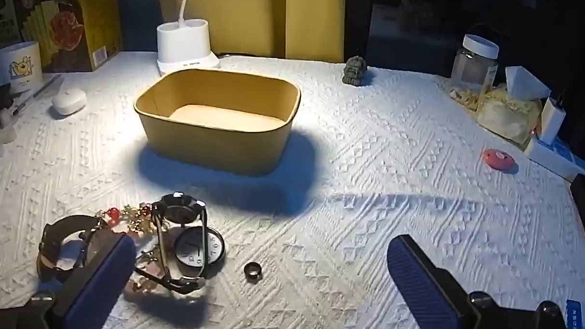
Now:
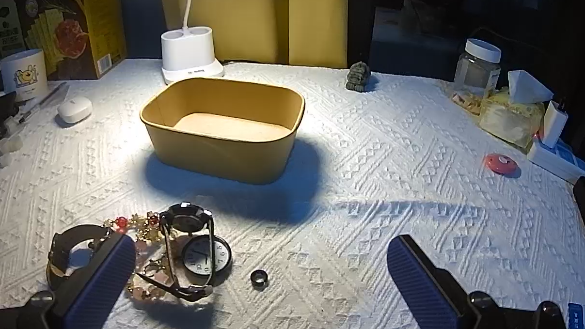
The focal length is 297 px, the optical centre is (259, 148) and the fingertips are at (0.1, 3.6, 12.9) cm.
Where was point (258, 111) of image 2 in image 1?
[254, 103]
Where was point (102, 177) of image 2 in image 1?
[95, 168]
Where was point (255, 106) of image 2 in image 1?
[251, 98]
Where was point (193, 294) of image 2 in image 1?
[185, 286]
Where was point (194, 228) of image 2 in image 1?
[187, 219]
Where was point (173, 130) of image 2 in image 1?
[167, 120]
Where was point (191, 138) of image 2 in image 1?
[185, 128]
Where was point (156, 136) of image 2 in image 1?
[150, 127]
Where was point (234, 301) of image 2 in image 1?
[227, 294]
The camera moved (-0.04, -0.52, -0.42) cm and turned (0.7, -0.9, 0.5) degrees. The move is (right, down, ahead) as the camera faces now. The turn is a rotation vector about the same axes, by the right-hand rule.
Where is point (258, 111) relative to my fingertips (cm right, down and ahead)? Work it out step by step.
In image 1: (254, 103)
Lens distortion: small
Corrected for the turn = (254, 103) rotated by (-0.7, 0.9, -0.5) degrees = (258, 107)
Disparity in y = 107 - 111 = -4 px, too small to triangulate
Depth ≈ 36.2 cm
Right of the camera = (x - centre x) · depth / focal length = (258 - 259) · 36.2 / 297 = -0.1 cm
Down from the camera = (y - centre y) · depth / focal length = (111 - 148) · 36.2 / 297 = -4.5 cm
From the fingertips = (right, down, depth) - fingertips = (-0.1, -4.5, 36.2) - (0.1, 3.6, 12.9) = (-0.2, -8.1, 23.3) cm
Would the fingertips close on that exact spot? no
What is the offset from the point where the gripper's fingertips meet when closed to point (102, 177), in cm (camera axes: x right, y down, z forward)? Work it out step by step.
In image 1: (95, 168)
Lens distortion: too large to triangulate
Depth ≈ 29.5 cm
Right of the camera ≈ -17.4 cm
Down from the camera ≈ 3.2 cm
From the fingertips = (right, down, depth) - fingertips = (-17.4, 3.2, 29.5) - (0.1, 3.6, 12.9) = (-17.5, -0.4, 16.6) cm
Would the fingertips close on that exact spot? no
